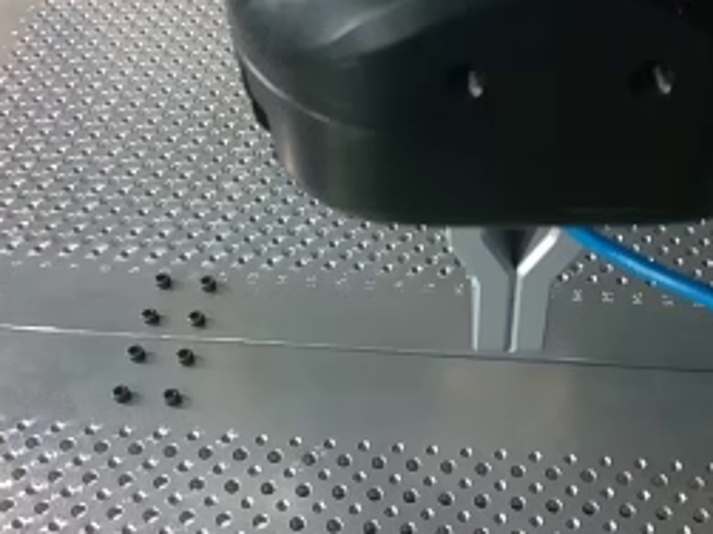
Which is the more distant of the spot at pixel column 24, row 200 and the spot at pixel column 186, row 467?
spot at pixel column 24, row 200
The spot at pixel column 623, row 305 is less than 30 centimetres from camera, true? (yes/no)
No
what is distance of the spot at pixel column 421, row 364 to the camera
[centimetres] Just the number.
53.5
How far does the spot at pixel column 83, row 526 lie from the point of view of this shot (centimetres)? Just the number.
47.9
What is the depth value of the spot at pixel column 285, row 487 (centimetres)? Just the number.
48.6
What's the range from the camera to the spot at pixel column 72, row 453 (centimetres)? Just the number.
51.1
